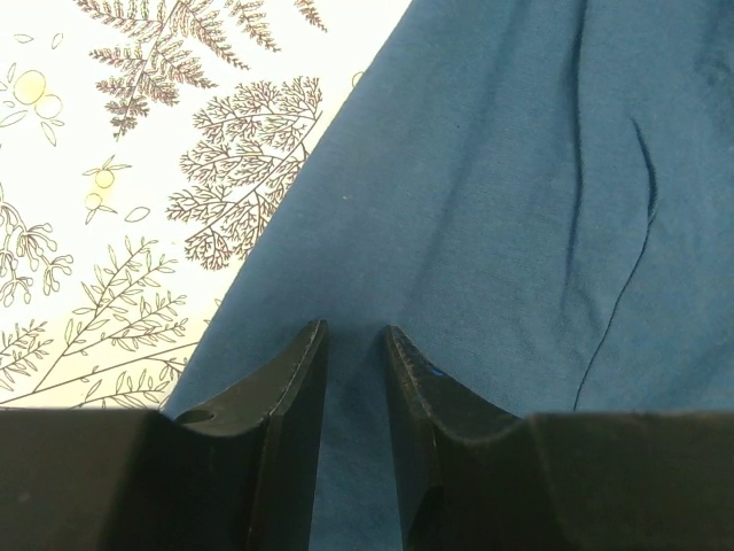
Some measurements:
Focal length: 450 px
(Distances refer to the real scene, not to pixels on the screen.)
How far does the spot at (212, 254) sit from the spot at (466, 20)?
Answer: roughly 11.6 centimetres
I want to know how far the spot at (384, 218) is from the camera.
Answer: I'd estimate 14.6 centimetres.
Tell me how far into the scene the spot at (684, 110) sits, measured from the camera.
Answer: Roughly 14.7 centimetres.
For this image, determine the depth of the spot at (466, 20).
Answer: 14.8 centimetres, roughly.
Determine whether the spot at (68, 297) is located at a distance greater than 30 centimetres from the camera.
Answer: no
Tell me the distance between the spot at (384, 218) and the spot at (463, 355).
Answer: 5.1 centimetres
